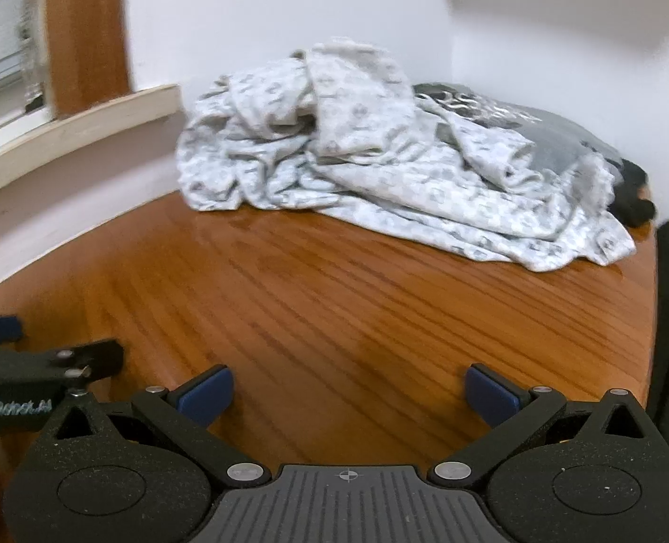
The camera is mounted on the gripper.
depth of the spot at pixel (149, 239)
Answer in centimetres.
About 27.3 cm from the camera.
depth of the spot at pixel (186, 131)
Answer in centimetres.
29.1 cm from the camera.
Which is closest to the camera between the spot at pixel (174, 423) and the spot at pixel (651, 270)?
That's the spot at pixel (174, 423).
Work out how far the spot at pixel (99, 303) is from the camera's viewpoint. Answer in centimetres.
Close to 20.8 cm.
